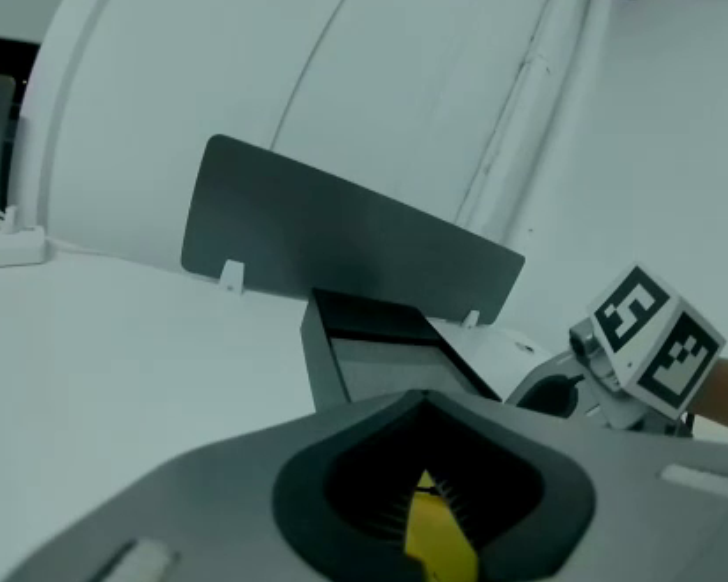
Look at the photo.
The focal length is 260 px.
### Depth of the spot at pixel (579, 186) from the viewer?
69.4 centimeters

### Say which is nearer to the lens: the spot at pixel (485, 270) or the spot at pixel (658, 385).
the spot at pixel (658, 385)

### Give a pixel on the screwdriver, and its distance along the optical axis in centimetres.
not in the image

